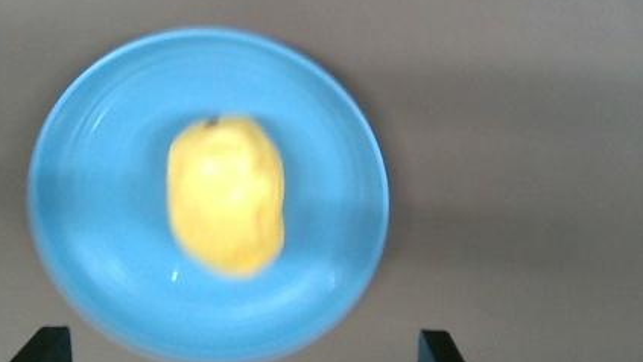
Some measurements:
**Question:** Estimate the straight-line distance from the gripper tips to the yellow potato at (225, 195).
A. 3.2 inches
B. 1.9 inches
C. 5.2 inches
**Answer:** C

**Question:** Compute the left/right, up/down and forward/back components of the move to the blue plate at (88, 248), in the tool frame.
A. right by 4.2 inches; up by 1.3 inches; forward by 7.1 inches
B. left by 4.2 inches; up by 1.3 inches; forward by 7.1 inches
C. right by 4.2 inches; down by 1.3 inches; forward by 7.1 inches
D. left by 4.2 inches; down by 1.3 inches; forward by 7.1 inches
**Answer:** D

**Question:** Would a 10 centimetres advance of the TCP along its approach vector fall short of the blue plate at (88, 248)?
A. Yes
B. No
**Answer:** A

